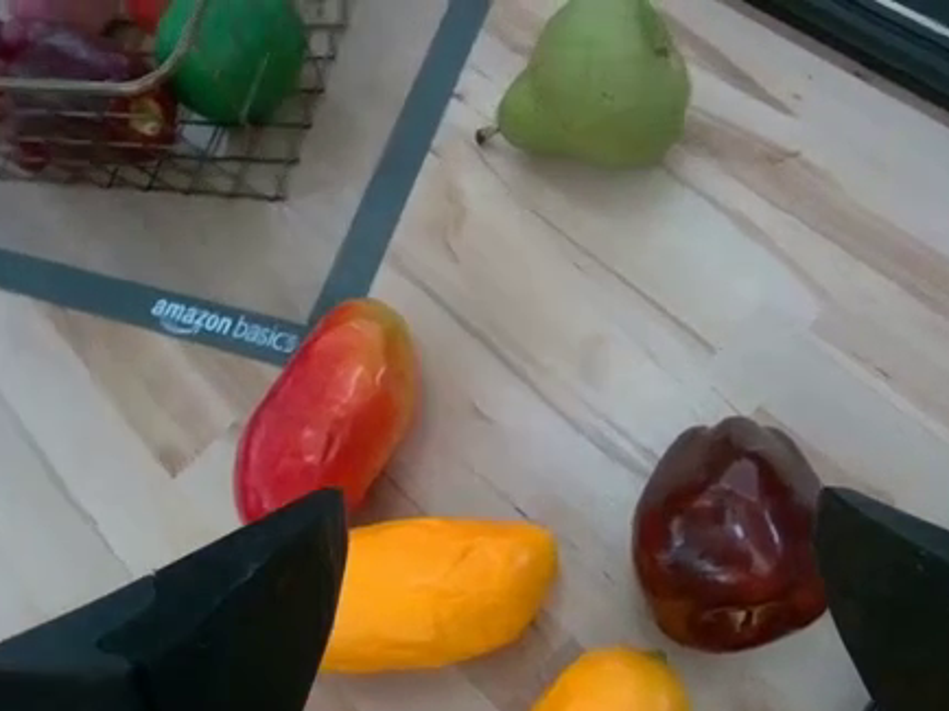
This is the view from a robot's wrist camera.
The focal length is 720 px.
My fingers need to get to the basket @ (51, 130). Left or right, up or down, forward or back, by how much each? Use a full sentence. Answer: The displacement from the fingertips to the basket in the end-effector frame is 10.6 inches to the left, 2.2 inches up and 12.7 inches forward.
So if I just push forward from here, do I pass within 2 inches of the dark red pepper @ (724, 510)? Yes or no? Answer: no
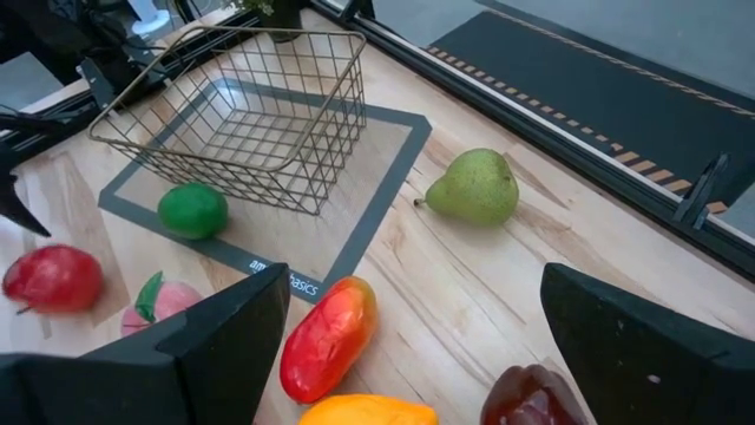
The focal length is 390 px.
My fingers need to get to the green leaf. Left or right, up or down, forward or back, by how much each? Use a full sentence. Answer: The displacement from the fingertips to the green leaf in the end-effector frame is 8.8 inches to the left, 5.3 inches down and 8.0 inches forward.
